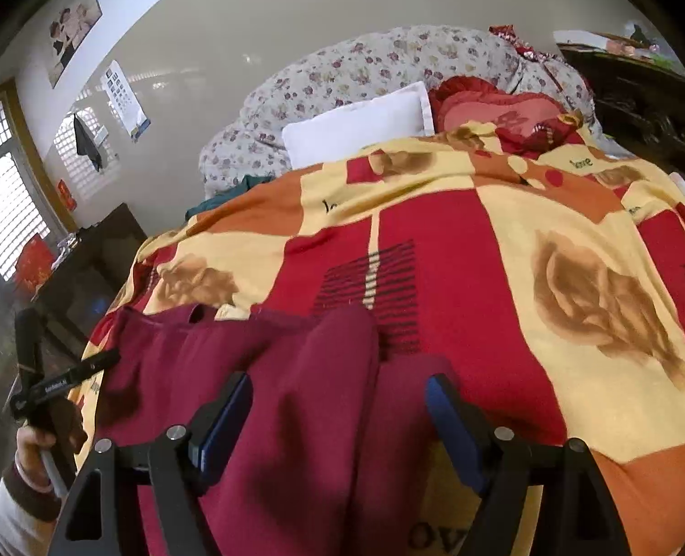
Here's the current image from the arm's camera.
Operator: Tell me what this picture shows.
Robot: A bedroom with a maroon garment lying on a bed covered by a colourful patterned blanket, with two gripper jaws in the foreground and a hand holding a black device at the left.
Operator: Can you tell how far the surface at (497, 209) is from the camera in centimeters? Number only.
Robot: 25.4
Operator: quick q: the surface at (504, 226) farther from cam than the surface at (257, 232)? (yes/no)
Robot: no
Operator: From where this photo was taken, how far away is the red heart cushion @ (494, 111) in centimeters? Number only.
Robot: 51.3
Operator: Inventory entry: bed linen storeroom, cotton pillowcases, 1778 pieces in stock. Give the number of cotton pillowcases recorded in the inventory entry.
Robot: The entry records 1778 pieces in stock.
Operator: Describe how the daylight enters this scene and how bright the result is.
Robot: Daylight comes through a bright window at the left edge, leaving the room moderately lit with some darker corners.
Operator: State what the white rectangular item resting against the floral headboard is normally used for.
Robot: Resting the head on
